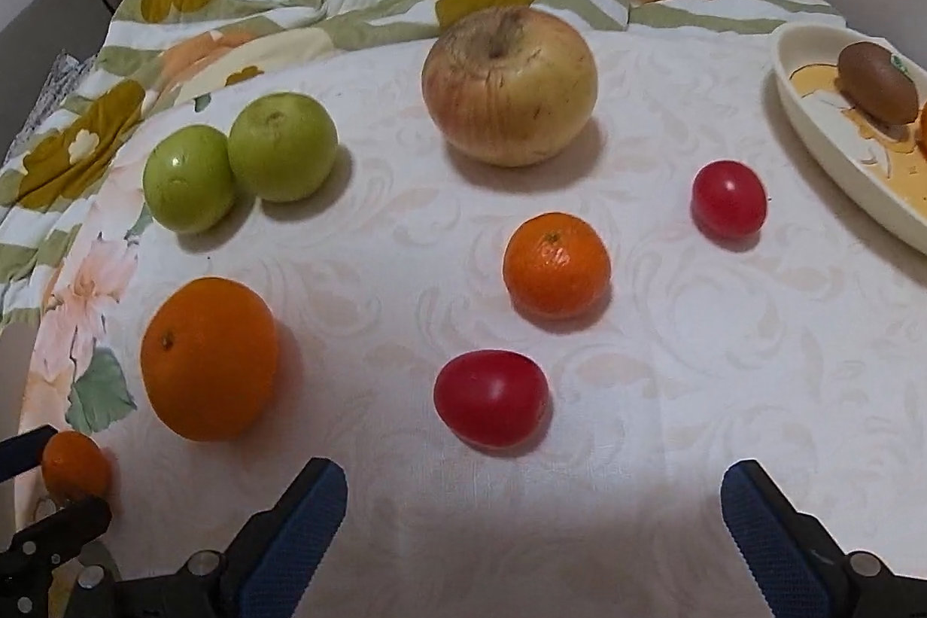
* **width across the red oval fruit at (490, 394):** 3cm
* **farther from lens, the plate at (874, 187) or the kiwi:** the kiwi
